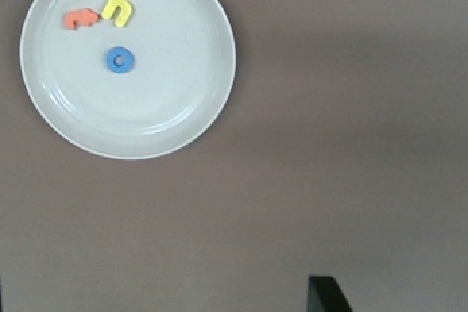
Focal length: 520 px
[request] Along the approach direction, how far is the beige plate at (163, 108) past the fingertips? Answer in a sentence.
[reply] The approach-axis offset between the TCP and the beige plate at (163, 108) is 0.362 m.
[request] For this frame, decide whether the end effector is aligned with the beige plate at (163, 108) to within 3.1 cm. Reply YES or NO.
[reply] YES
